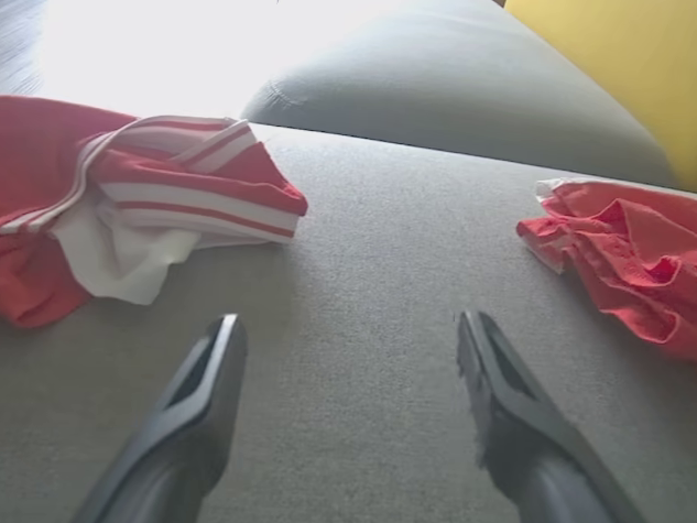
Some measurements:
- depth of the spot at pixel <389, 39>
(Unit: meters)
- roughly 0.794 meters
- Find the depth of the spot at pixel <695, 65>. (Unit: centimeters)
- roughly 75.0 centimeters
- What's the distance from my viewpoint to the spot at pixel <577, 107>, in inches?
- roughly 28.4 inches
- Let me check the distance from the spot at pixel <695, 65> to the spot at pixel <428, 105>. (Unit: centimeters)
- roughly 41.3 centimeters
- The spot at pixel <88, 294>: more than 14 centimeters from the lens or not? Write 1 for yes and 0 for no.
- 1
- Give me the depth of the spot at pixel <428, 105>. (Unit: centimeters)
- roughly 64.8 centimeters
